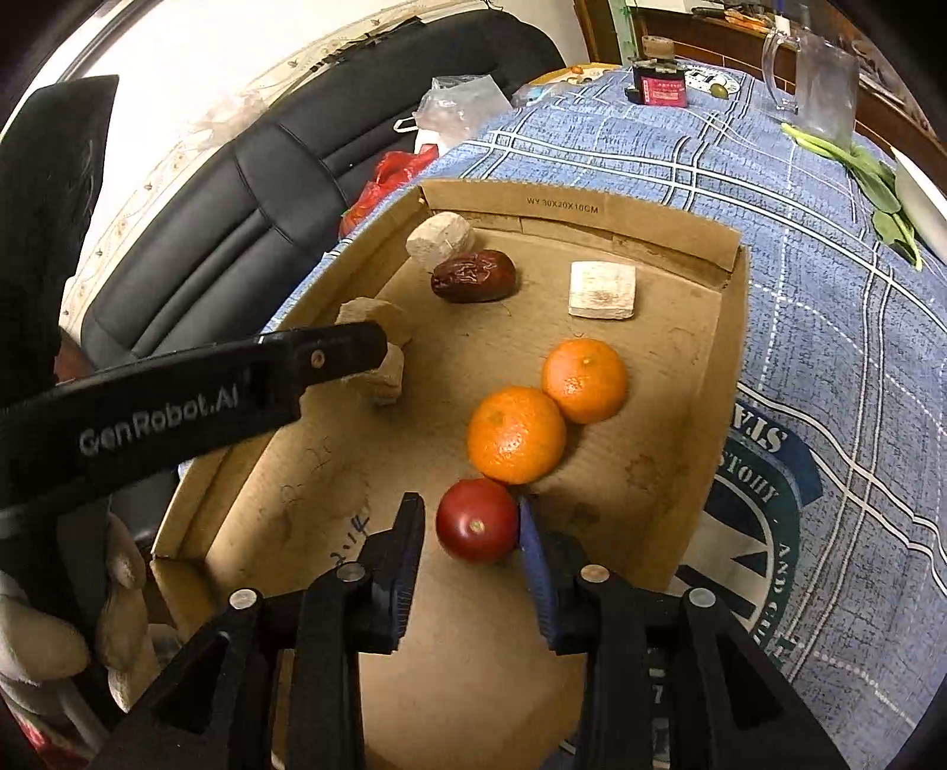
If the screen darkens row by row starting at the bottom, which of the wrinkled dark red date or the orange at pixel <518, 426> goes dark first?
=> the orange
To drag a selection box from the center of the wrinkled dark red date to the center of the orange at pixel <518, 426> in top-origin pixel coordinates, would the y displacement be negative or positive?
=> positive
